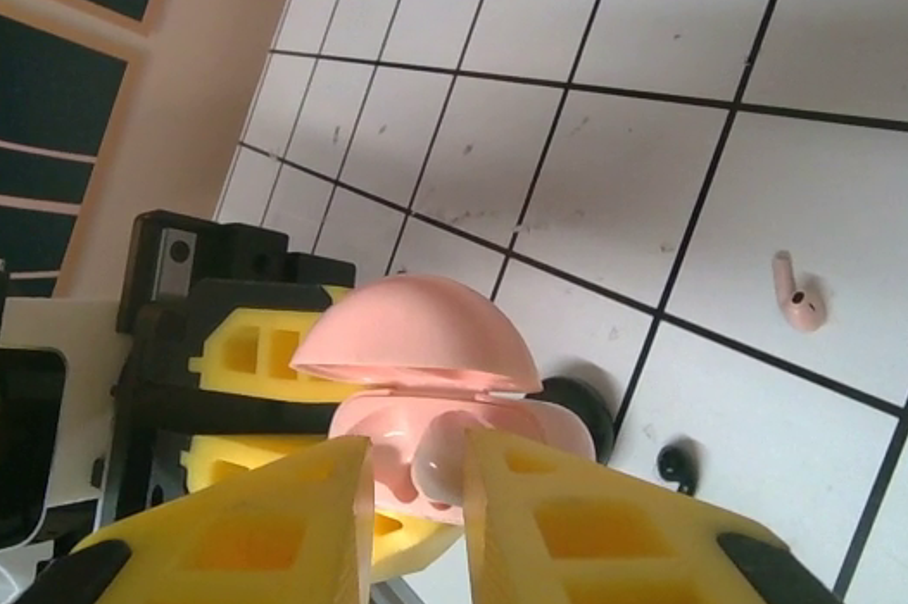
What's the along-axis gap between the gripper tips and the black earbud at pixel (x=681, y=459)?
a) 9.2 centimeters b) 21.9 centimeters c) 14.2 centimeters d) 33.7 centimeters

c

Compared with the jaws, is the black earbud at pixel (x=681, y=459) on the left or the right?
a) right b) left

a

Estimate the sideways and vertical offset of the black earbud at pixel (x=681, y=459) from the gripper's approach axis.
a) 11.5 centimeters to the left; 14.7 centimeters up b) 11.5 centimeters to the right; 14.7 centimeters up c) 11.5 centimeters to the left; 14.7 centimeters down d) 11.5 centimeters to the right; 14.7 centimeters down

d

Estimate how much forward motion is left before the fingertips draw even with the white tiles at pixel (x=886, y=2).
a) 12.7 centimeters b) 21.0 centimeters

b

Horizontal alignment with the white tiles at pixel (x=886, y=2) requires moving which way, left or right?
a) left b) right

b

